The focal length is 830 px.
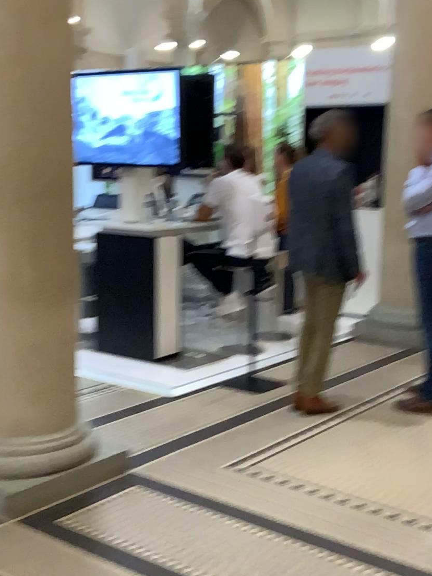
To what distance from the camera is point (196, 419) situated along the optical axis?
4.81 metres

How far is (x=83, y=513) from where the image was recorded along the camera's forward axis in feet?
11.6

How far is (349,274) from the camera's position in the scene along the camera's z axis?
4793 millimetres

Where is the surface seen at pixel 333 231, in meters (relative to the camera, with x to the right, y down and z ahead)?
(0.67, -0.32, 4.74)

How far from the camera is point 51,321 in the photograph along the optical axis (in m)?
3.73

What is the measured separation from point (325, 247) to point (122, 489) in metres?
1.81

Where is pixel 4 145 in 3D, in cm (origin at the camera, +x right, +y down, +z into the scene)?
(-87, -59, 346)

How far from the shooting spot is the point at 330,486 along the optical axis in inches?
154

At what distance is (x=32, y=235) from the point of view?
3.60 meters

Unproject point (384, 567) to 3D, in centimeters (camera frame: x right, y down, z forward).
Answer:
(63, 105, 311)

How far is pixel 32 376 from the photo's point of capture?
368cm

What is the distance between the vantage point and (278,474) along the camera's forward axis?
4043 millimetres

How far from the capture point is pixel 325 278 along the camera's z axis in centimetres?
477
